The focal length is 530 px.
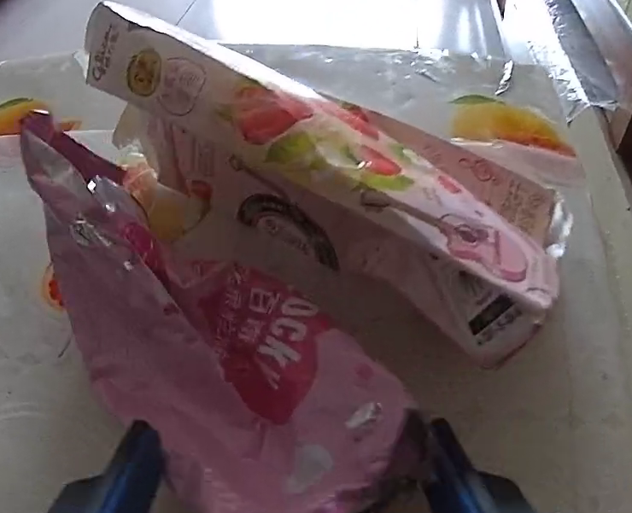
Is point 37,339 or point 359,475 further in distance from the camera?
point 37,339

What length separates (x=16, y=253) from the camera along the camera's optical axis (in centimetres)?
18.0

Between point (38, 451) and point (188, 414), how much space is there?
0.195ft

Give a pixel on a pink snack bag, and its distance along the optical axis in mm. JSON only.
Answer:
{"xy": [242, 376], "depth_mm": 116}

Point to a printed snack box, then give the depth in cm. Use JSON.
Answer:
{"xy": [338, 197], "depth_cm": 11.7}

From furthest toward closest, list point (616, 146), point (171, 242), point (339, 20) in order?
1. point (339, 20)
2. point (616, 146)
3. point (171, 242)

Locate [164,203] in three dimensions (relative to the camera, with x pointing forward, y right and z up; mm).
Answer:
(191, -56, 20)

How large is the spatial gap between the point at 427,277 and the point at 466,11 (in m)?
1.32

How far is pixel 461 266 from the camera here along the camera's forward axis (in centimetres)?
10.7

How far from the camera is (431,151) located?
16.3cm

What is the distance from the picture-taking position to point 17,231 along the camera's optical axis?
0.19 m

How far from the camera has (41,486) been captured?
12.5 cm

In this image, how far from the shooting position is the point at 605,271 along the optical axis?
0.17 meters

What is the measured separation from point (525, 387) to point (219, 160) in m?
0.12

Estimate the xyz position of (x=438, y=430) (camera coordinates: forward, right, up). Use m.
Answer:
(0.107, 0.027, -0.037)

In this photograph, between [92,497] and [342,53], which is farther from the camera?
[342,53]

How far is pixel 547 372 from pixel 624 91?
1.508 feet

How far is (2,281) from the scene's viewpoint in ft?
0.56

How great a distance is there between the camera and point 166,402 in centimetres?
11.4
